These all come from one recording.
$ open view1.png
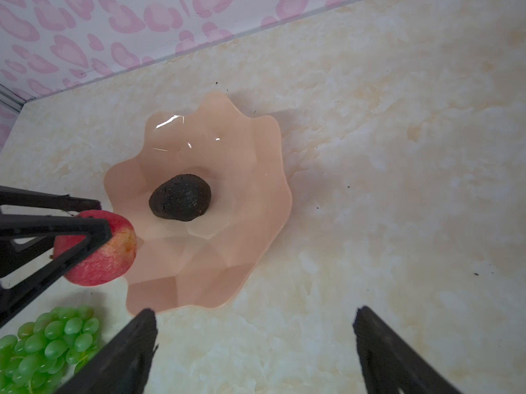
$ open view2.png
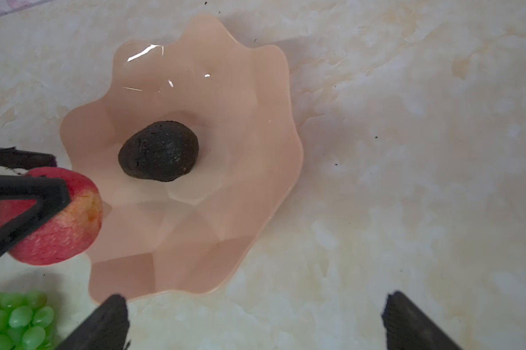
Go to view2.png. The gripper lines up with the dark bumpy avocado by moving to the left.
